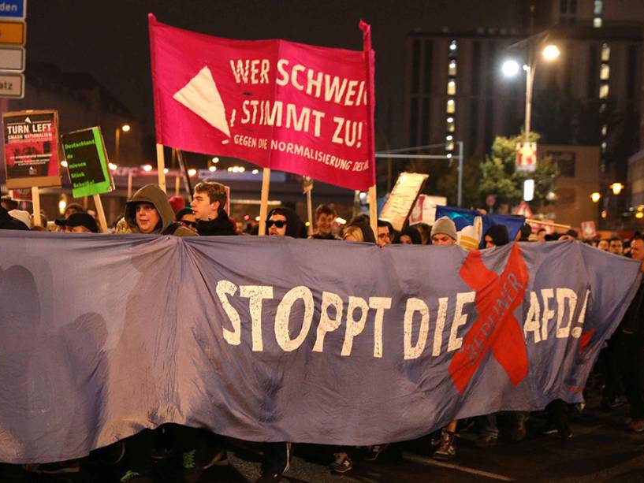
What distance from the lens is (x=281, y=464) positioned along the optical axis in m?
6.26

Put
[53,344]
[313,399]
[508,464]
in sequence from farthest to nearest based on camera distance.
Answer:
[508,464], [313,399], [53,344]

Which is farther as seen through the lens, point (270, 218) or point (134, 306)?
point (270, 218)

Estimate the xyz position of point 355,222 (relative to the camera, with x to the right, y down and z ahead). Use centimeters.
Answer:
(31, -18, 849)

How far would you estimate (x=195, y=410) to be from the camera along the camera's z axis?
18.5 feet

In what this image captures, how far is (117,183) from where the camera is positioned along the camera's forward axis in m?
61.4

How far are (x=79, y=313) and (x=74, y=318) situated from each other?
0.04m

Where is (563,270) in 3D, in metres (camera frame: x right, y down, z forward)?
(2.24, 0.27, 8.44)

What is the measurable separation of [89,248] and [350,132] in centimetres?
325

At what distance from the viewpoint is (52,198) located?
6380cm

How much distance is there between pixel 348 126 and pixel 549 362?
9.08ft

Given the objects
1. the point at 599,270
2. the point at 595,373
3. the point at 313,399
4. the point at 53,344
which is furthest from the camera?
the point at 595,373

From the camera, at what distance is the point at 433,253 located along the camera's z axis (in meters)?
7.03

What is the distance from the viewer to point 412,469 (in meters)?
6.98

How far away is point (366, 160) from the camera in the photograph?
8.08m

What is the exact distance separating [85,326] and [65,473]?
148cm

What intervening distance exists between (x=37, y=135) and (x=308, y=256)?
15.1 feet

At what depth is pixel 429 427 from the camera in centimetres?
687

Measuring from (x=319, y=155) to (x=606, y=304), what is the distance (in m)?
3.28

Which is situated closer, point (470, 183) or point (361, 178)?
point (361, 178)

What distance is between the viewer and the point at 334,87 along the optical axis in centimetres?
797

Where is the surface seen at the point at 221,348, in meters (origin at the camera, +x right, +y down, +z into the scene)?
(-0.63, 0.68, 5.74)

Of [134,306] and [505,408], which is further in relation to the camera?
[505,408]
